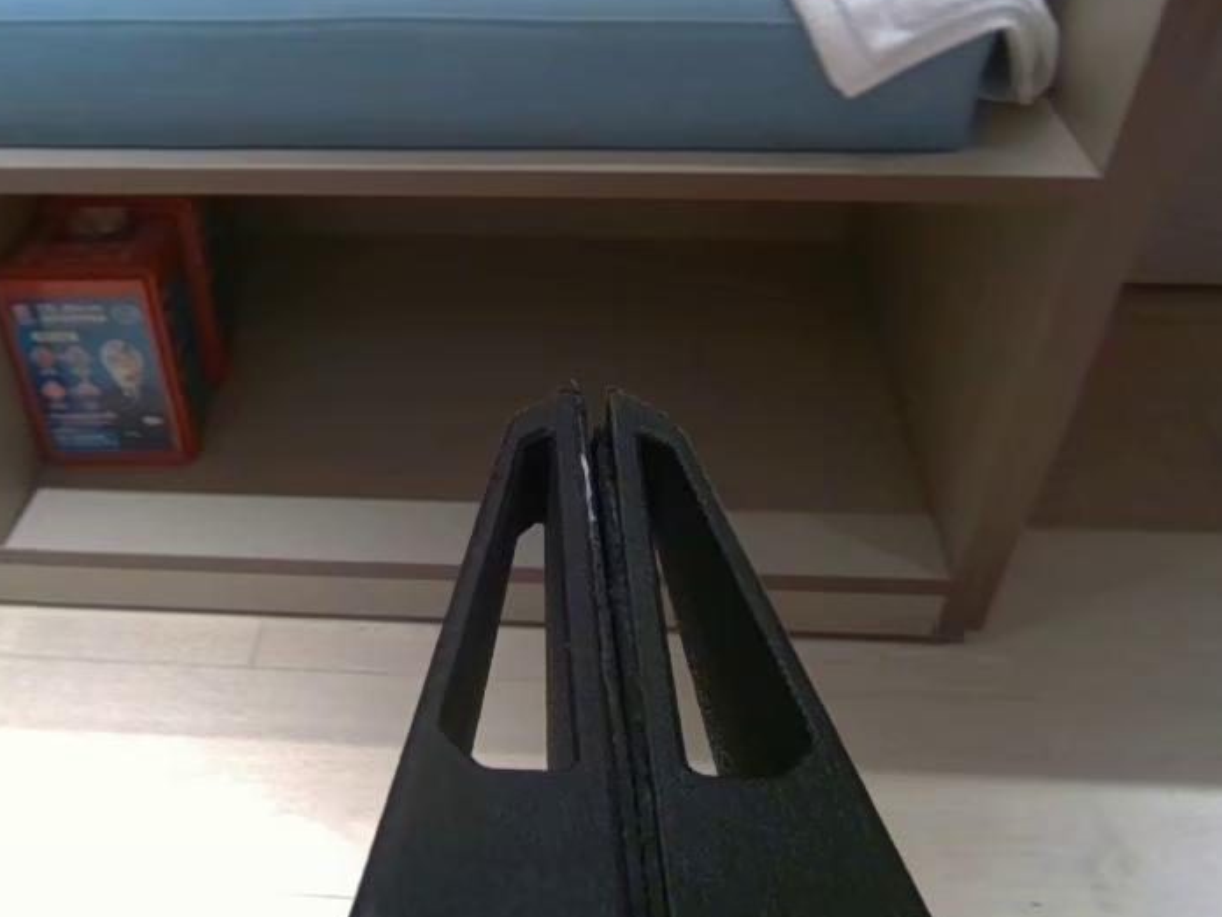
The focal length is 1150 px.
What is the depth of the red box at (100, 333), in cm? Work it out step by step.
Actual size ≈ 19.5 cm
Edges: (79, 242), (130, 463)
Apparent size = √((130 − 79)² + (463 − 242)²) = 227 px
Depth = focal length × actual size / apparent size = 1150 × 19.5 / 227 = 98.8 cm
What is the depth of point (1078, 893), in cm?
79.0
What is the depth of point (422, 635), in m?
0.95
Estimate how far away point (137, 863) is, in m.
0.82
